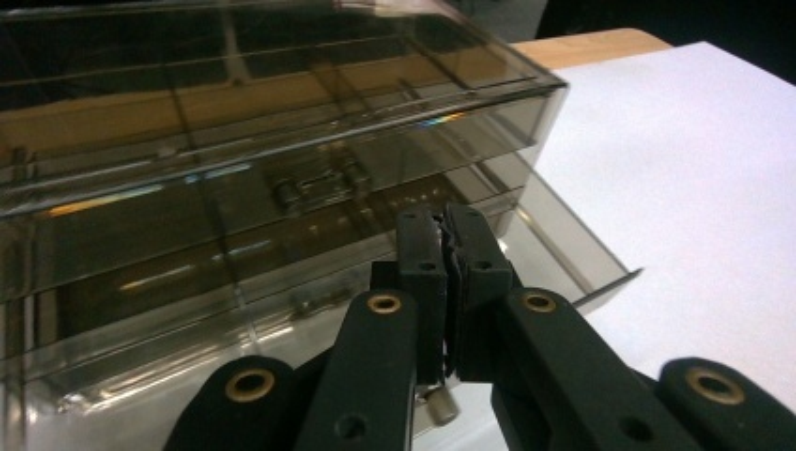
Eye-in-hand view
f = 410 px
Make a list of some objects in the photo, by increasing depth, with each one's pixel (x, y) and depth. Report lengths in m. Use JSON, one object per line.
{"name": "metal cylinder", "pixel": [442, 406], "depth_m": 0.135}
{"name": "white paper sheet", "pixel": [682, 160], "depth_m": 0.333}

